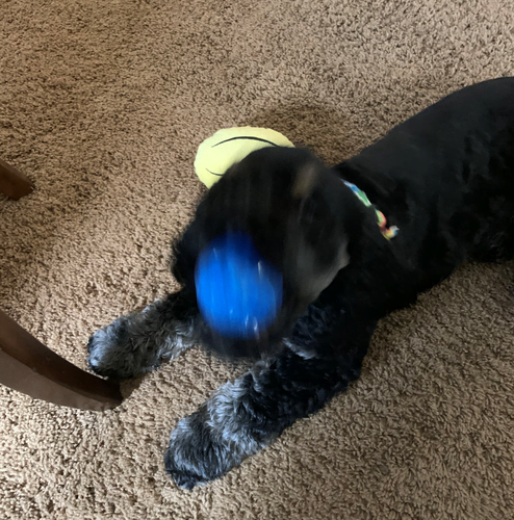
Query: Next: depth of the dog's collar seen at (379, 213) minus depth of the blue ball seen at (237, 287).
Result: 9.9 cm
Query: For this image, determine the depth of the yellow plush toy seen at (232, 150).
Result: 70.2 cm
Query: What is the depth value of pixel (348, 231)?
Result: 50.8 cm
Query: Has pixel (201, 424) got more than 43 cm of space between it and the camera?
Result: yes
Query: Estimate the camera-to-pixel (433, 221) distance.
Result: 64.4 cm
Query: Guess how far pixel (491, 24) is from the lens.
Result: 92.3 cm
